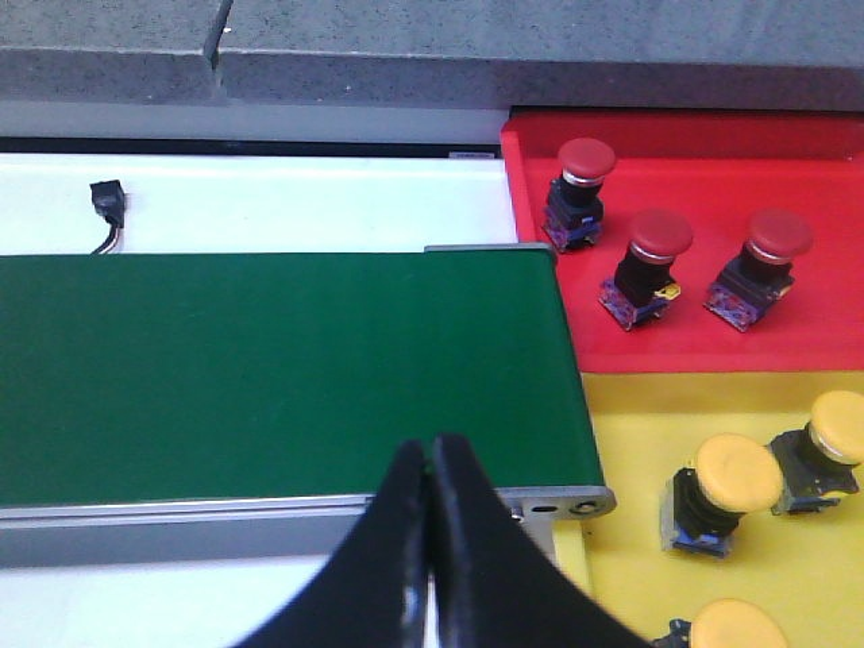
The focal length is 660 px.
Tell me which way, left or right, the TCP should go for the yellow tray at (635, 432). Answer: right
I'd like the distance from the camera to the yellow tray at (635, 432). Use cm. Answer: 39.5
